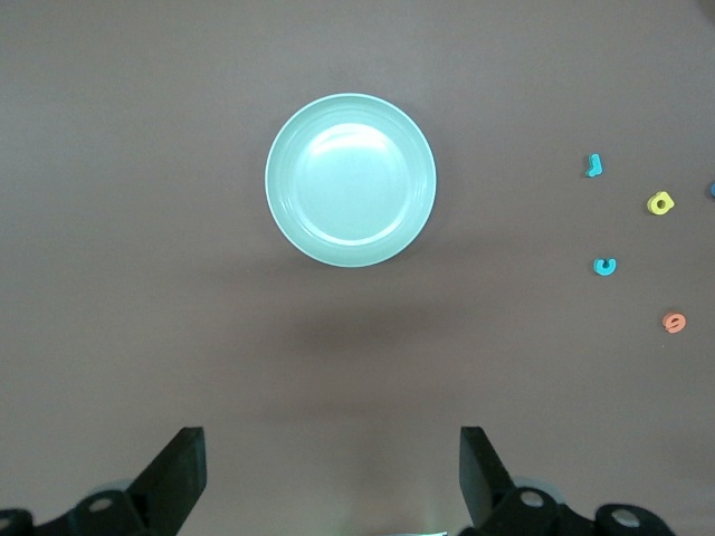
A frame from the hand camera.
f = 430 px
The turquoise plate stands 2.0 cm high.
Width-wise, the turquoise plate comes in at 19.5 cm.
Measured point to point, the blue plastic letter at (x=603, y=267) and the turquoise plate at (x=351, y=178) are 33.8 cm apart.
